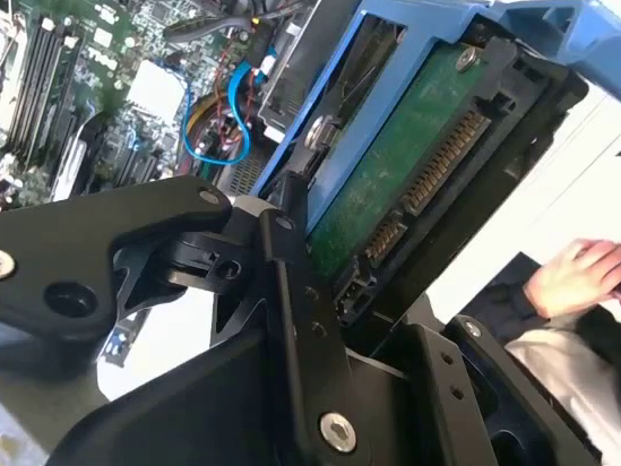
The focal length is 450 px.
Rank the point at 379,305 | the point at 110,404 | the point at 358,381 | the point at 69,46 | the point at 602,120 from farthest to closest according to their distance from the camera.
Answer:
the point at 602,120
the point at 69,46
the point at 379,305
the point at 358,381
the point at 110,404

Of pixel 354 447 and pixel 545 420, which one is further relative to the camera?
pixel 545 420

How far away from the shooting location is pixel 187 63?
1.345 feet

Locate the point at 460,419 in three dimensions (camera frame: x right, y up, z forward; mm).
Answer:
(28, -34, 82)

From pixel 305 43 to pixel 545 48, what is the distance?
0.216m

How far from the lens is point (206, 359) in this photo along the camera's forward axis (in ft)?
0.246

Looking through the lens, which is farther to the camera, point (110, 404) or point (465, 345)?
point (465, 345)

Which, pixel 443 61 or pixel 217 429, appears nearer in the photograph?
pixel 217 429

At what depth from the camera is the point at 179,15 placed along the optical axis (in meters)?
0.389

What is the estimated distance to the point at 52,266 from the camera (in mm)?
69

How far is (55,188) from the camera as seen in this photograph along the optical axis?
40.0 cm

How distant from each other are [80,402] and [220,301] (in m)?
0.049

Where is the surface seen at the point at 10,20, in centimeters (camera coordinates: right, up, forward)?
(-25.8, 18.3, 38.0)

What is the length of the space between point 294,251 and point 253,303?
1.5 cm

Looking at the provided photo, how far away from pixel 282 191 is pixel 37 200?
436mm

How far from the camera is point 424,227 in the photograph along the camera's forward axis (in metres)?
0.102

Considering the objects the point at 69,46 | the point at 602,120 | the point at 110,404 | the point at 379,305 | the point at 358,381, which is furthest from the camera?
the point at 602,120

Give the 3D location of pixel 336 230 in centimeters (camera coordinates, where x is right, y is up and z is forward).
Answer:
(0.7, 0.1, 12.3)

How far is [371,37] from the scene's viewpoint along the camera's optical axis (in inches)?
6.38

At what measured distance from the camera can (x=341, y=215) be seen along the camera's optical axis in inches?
4.88

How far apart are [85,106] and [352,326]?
41.4 centimetres

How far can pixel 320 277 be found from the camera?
0.330 ft

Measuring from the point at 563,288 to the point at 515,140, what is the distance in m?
0.694
